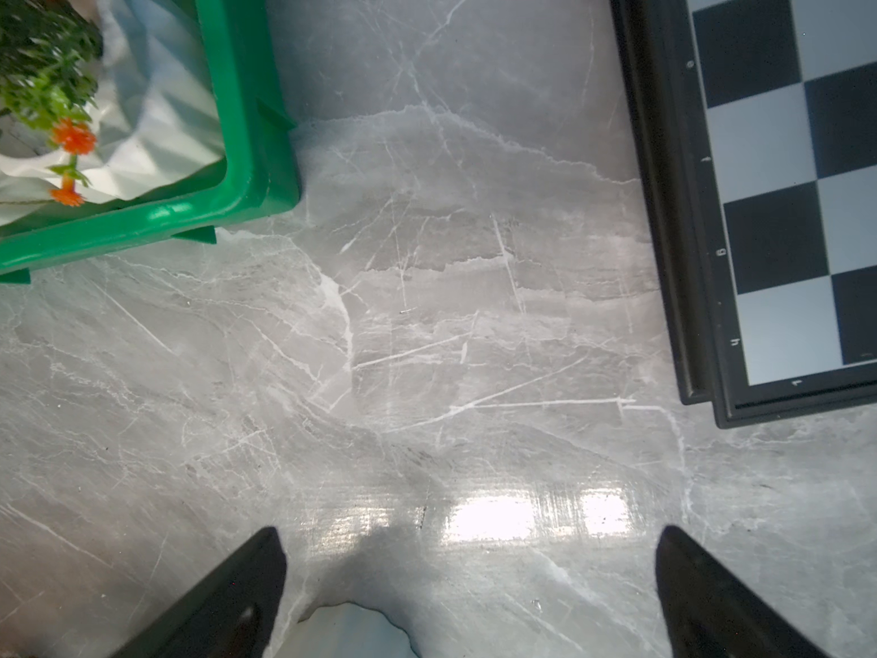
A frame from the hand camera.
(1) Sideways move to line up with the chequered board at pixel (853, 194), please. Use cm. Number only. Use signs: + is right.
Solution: 15.0
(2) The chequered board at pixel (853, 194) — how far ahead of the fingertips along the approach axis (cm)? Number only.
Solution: 9.5
